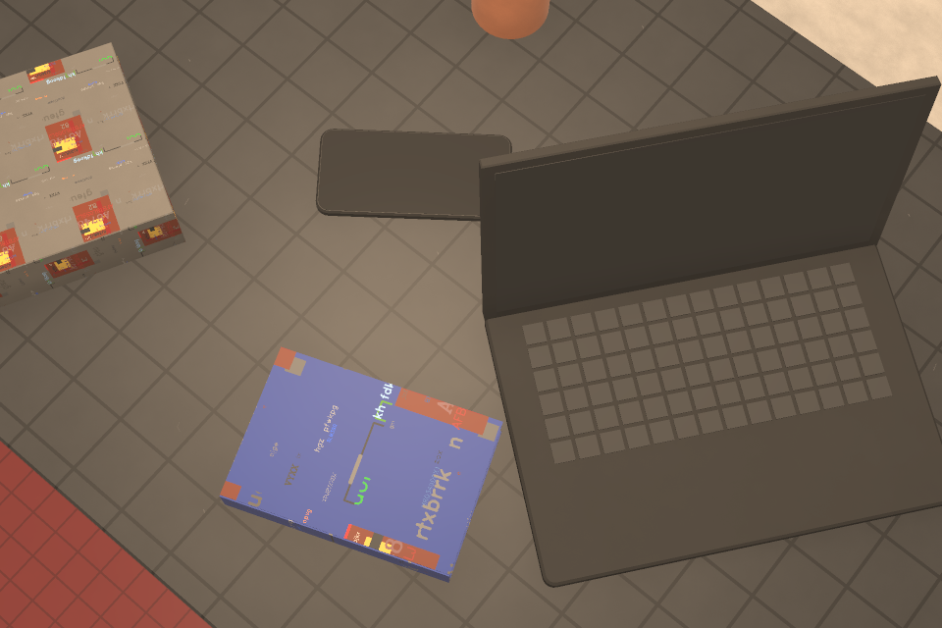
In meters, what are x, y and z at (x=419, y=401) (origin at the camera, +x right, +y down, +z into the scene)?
(-0.038, 0.065, 1.053)

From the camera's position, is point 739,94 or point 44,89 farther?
point 739,94

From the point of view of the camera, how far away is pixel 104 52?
1.114m

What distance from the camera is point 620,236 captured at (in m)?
1.033

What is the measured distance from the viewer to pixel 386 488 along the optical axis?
103.0 centimetres

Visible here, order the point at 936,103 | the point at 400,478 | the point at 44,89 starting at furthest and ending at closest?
the point at 936,103 > the point at 44,89 > the point at 400,478

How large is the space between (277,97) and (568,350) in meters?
0.323

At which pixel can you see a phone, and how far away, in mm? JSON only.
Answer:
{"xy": [403, 174], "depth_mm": 1138}

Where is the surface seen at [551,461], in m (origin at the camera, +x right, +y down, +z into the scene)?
(0.060, 0.110, 1.055)

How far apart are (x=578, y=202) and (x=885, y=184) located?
241 millimetres

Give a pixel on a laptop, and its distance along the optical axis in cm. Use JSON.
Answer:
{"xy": [707, 332], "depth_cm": 109.2}

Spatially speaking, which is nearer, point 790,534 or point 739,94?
point 790,534

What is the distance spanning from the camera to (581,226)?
1.010 metres

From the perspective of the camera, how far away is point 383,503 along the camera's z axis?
1.026m

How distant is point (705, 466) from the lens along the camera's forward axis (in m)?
1.057

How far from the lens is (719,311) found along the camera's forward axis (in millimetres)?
1098

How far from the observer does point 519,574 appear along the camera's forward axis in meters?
1.038

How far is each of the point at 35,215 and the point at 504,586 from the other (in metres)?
0.445

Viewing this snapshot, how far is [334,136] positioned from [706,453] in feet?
1.273
